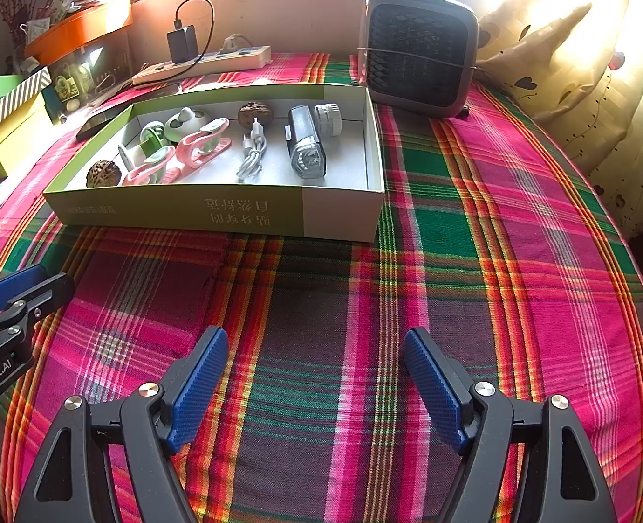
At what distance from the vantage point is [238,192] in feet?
0.423

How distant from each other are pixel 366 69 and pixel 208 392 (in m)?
0.292

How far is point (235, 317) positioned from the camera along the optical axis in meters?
0.127

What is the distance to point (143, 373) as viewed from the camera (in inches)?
4.22

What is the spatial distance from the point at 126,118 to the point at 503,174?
36.1cm

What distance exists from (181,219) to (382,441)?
14.9 cm

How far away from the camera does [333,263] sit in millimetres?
146

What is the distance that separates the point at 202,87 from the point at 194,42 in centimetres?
16.3

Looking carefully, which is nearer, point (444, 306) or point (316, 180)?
point (444, 306)

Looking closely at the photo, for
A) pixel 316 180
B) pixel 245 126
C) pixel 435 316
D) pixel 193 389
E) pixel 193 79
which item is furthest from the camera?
pixel 193 79

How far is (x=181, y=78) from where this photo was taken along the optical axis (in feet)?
1.205

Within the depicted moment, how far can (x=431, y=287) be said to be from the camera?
0.138m

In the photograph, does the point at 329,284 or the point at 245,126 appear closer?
the point at 329,284

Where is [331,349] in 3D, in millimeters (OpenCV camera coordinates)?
(4, 38, 119)

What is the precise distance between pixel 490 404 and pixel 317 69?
0.437 m

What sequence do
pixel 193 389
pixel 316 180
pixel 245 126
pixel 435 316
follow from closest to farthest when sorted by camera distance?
pixel 193 389, pixel 435 316, pixel 316 180, pixel 245 126

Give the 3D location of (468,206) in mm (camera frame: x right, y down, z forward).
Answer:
(99, -37, 174)

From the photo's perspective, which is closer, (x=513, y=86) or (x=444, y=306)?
(x=444, y=306)

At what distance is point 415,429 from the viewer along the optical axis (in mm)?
98

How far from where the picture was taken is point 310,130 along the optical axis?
173 mm

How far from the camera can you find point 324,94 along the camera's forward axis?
0.709 ft

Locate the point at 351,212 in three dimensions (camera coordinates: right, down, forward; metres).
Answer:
(0.014, -0.023, 0.135)

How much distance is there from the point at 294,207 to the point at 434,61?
0.685 feet
